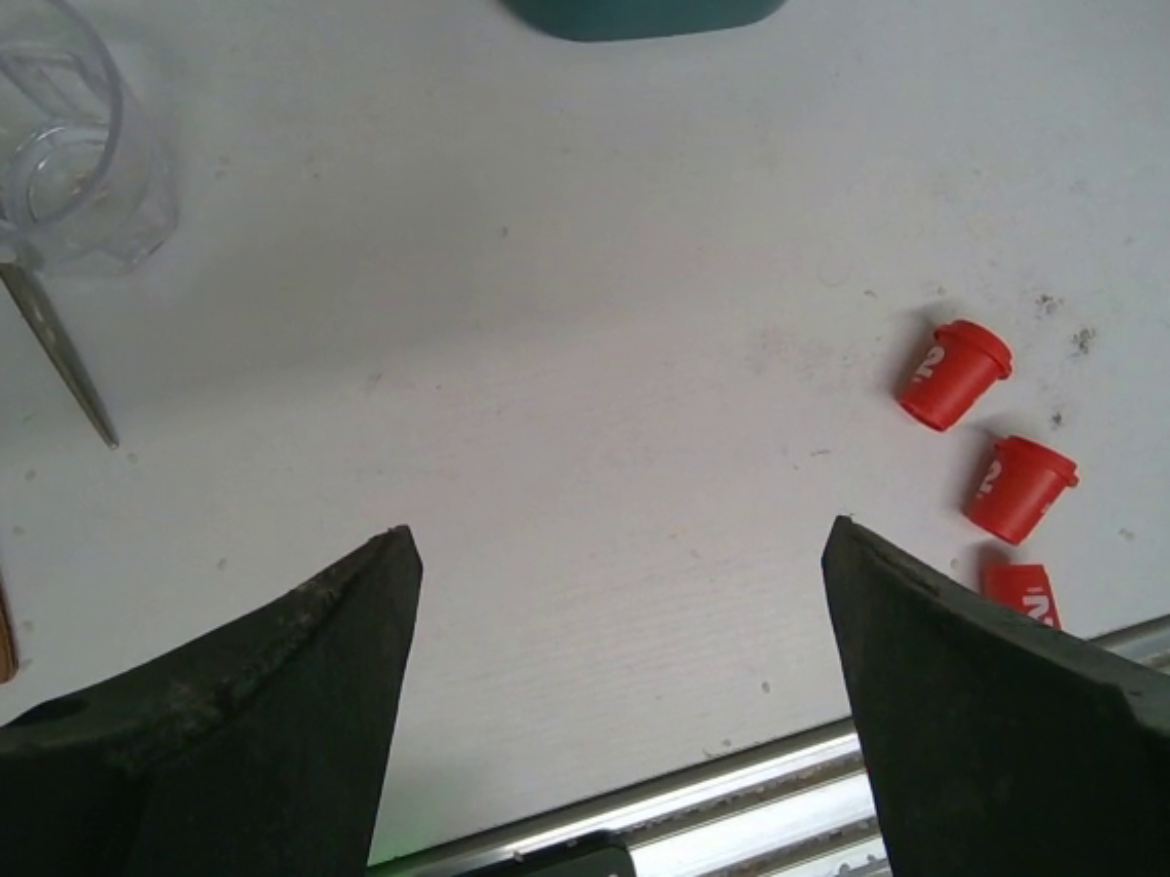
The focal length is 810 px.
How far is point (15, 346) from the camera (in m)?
0.312
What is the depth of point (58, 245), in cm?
25.6
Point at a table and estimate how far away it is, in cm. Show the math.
Pixel: (532, 286)
Opposite edges: (570, 44), (570, 802)
Size in the image = 802 - 44 = 758 px
Real size ≈ 32.6 cm
Depth = focal length · real size / size in the image = 810 · 32.6 / 758 = 34.8 cm
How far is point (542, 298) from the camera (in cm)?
34.6
